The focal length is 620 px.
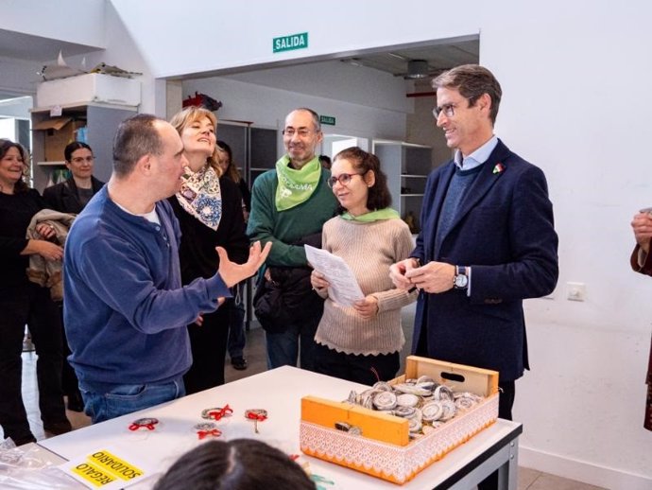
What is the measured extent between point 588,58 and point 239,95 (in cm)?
442

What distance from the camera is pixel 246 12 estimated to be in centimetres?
409

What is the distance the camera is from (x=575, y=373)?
2936 mm

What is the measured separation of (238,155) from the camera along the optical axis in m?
6.46

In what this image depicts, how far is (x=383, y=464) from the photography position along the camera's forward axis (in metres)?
1.27

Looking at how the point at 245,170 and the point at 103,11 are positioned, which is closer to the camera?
the point at 103,11

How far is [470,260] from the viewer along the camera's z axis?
5.94 feet

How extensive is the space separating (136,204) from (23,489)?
0.77 m

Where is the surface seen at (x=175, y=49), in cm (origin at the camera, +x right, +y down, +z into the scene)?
(-112, -145, 459)

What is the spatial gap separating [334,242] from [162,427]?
3.67 ft

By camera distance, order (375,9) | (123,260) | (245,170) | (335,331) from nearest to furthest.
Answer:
(123,260), (335,331), (375,9), (245,170)

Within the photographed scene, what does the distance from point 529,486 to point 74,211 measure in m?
2.91

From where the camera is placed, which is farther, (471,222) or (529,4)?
(529,4)

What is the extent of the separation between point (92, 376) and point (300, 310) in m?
1.07

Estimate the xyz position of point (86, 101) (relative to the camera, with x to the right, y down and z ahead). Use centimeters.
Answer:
(-184, -110, 475)

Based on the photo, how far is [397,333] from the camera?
2.37 m

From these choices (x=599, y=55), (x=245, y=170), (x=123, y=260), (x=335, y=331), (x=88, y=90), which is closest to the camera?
(x=123, y=260)

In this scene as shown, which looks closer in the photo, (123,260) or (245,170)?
(123,260)

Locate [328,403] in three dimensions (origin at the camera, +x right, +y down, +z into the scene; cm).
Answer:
(1, 35, 135)

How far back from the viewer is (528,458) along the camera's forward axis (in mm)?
3090

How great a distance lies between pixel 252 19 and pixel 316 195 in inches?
73.5

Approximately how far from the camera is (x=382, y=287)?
2.33 m

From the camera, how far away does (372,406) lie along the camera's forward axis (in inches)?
55.9
